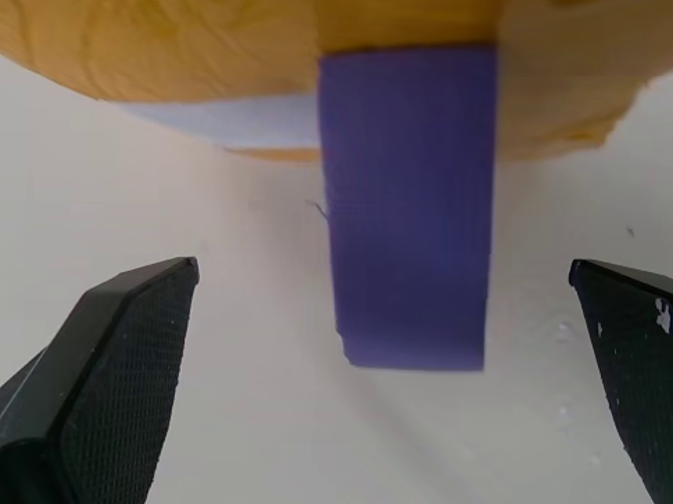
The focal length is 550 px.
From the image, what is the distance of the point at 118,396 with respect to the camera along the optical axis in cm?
7.0

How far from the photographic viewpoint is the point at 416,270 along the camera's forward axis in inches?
3.16

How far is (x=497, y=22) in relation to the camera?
0.218 feet

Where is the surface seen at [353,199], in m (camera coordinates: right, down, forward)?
(0.002, -0.007, 0.076)

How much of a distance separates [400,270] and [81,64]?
0.060 m

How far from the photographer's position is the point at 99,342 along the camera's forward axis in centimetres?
6.7

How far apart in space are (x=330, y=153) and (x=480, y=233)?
0.024m

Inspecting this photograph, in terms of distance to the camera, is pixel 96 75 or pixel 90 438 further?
pixel 96 75

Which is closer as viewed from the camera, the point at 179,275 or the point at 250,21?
the point at 250,21

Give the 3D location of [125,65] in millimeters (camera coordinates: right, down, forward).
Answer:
(-33, -29, 85)

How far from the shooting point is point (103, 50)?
0.081 meters

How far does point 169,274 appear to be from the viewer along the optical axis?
0.302 feet

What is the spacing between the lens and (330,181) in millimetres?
76

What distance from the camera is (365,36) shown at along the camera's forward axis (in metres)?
0.068

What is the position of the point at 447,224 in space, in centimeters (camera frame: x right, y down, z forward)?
(1.5, -0.4, 7.7)

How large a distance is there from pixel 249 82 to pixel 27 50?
39 millimetres

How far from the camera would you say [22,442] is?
0.187ft

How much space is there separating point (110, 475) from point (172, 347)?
2.6cm

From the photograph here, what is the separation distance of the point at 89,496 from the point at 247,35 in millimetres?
60

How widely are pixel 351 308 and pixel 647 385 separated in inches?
1.78
